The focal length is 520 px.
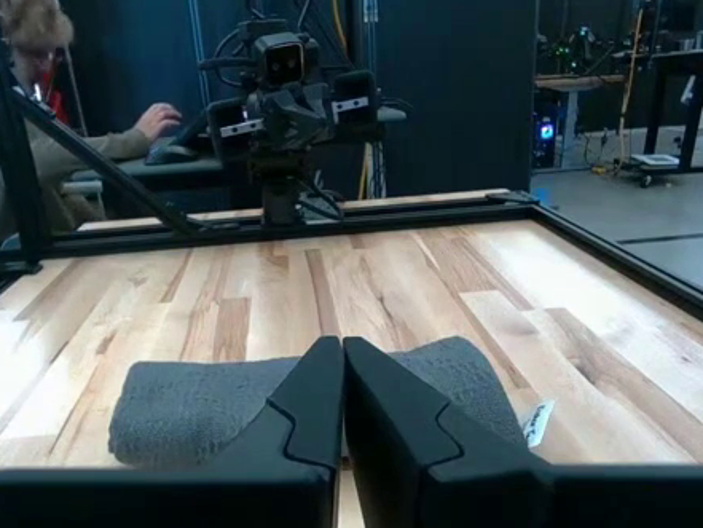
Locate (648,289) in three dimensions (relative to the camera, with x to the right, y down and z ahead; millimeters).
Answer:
(296, 26, 548)

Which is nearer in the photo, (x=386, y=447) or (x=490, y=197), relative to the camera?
(x=386, y=447)

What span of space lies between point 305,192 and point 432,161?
99.7 cm

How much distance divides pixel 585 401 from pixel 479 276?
0.785 feet

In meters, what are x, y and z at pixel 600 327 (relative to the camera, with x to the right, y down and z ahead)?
(0.218, 0.057, 0.478)

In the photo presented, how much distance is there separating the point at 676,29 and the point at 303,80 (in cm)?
377.9

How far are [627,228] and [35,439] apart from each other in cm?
304.6

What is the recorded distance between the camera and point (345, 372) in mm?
86

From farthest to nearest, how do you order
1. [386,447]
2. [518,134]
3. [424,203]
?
1. [518,134]
2. [424,203]
3. [386,447]

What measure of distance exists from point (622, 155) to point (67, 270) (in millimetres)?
3919

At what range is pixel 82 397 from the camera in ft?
1.294

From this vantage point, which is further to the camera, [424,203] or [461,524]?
[424,203]

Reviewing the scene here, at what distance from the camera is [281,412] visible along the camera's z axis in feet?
0.227

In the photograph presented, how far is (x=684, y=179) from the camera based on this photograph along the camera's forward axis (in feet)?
12.342

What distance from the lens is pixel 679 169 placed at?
369.2cm

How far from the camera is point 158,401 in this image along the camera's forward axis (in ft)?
1.068

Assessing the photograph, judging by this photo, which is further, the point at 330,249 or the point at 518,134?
the point at 518,134

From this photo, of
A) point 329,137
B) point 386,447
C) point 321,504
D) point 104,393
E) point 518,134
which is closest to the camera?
point 321,504

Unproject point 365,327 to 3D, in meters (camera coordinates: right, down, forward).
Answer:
(0.012, 0.061, 0.494)

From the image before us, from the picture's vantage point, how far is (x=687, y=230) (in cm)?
280.2

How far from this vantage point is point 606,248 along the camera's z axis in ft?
2.043

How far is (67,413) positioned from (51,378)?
0.213ft

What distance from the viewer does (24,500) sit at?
32 mm
